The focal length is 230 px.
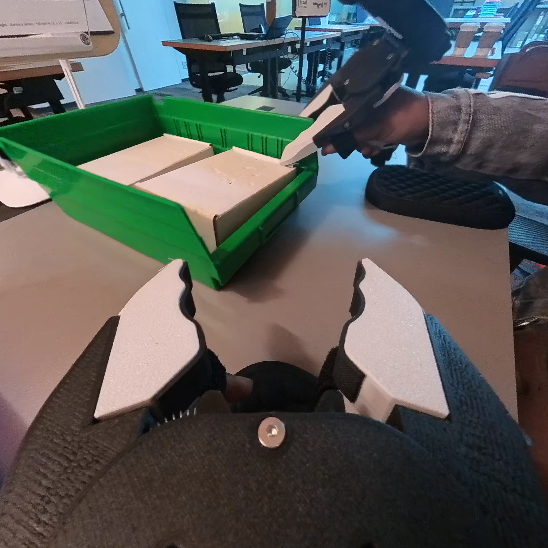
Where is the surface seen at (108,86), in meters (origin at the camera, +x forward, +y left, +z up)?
(3.664, 2.631, 2.986)

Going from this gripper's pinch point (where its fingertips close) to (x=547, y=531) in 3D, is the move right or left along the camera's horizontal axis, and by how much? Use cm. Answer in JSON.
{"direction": "right", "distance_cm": 4.8}

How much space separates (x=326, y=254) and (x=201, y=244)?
0.477ft

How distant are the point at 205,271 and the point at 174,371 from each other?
143 mm

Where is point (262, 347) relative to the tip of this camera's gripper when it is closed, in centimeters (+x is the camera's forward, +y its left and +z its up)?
(4.4, 0.9, -7.0)

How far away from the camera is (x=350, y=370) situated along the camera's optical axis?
6.9 cm

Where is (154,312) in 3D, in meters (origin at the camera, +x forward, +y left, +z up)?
(0.086, 0.045, -0.014)

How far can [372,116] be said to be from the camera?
249mm

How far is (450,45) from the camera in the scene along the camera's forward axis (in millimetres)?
210

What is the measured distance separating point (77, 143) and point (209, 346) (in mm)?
319

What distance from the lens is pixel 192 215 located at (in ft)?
0.694

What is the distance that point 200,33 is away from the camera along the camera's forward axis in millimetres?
2501

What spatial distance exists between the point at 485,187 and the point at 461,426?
1.327ft

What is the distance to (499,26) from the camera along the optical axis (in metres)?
1.129

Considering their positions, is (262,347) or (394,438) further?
(262,347)

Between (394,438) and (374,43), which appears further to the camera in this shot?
(374,43)

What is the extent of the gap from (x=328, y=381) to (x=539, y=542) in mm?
130

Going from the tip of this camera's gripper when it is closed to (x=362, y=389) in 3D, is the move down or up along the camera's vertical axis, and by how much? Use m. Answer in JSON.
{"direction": "down", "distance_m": 0.043}

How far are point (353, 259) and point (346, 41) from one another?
5157 mm

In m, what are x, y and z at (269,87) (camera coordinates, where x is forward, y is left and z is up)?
(2.841, 0.062, 2.301)

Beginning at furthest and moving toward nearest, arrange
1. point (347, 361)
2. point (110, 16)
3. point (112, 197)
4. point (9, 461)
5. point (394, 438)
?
point (110, 16)
point (112, 197)
point (9, 461)
point (347, 361)
point (394, 438)

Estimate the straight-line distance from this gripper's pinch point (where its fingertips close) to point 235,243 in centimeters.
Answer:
6.4

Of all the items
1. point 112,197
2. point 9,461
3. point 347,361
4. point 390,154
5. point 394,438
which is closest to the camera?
point 394,438

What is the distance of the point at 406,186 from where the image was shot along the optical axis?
1.068 feet

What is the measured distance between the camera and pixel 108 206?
0.695ft

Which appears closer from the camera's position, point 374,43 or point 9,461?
point 9,461

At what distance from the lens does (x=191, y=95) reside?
3.898m
